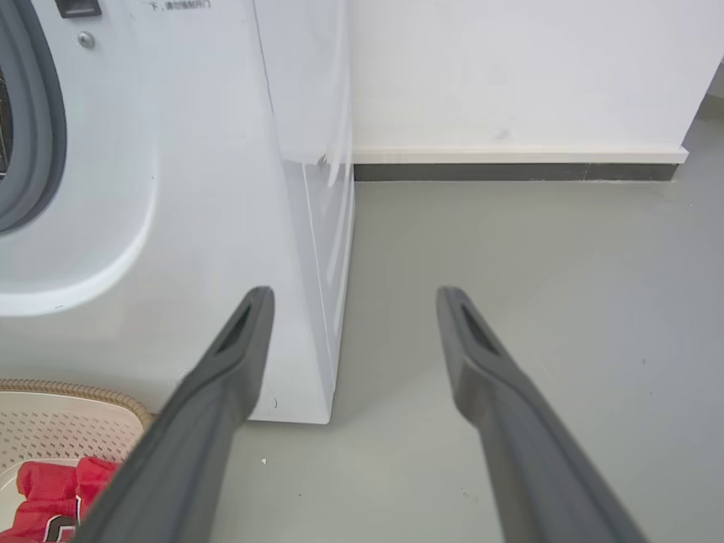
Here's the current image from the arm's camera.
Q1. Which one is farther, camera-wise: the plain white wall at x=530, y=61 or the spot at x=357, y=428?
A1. the plain white wall at x=530, y=61

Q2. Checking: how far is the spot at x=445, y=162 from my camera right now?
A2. ~90.5 cm

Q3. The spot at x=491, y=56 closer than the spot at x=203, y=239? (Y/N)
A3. N

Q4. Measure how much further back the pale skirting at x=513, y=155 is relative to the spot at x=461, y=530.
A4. ~42.0 cm

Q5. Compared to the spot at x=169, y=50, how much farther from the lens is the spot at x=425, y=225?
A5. ~62.4 cm

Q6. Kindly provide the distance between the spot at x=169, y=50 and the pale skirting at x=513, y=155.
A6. ~78.6 cm

